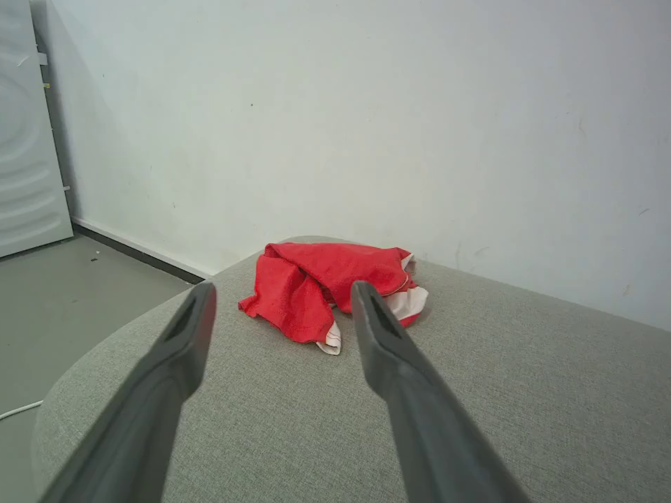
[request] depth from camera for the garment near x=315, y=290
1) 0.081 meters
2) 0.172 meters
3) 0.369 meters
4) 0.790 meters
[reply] 3) 0.369 meters
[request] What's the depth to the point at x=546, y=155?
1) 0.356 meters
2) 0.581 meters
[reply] 2) 0.581 meters
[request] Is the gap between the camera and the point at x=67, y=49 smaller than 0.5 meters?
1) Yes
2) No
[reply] 2) No
